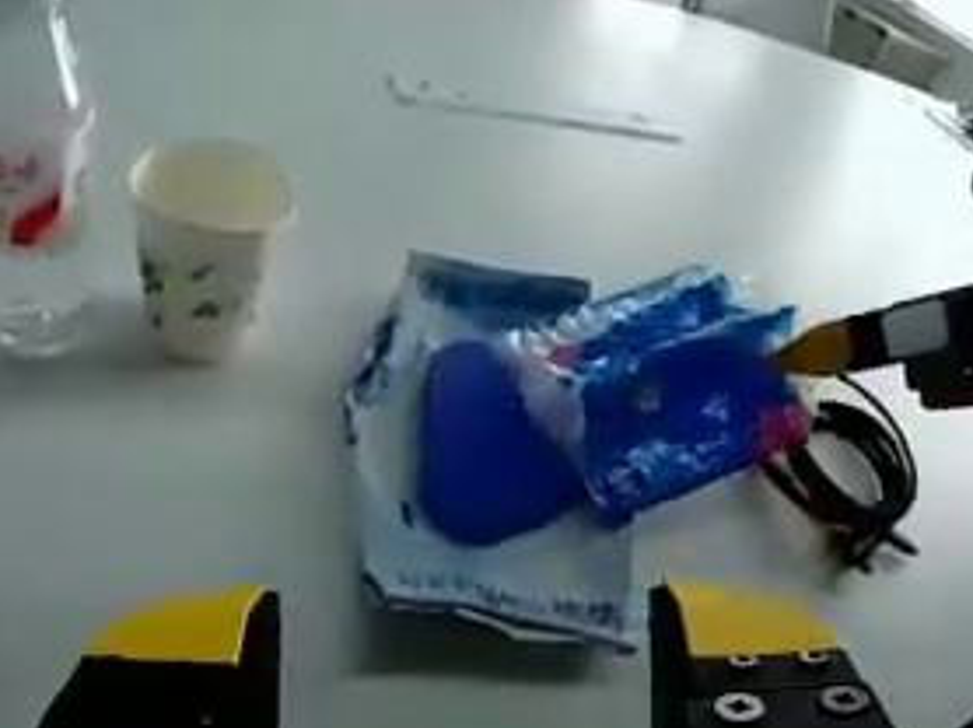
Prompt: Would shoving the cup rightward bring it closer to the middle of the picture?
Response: yes

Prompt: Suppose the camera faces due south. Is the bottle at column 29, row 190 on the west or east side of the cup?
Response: east

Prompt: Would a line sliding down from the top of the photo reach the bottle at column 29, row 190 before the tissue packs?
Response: yes

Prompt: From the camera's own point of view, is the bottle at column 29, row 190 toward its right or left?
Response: left

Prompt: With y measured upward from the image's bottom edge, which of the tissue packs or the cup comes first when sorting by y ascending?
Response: the tissue packs

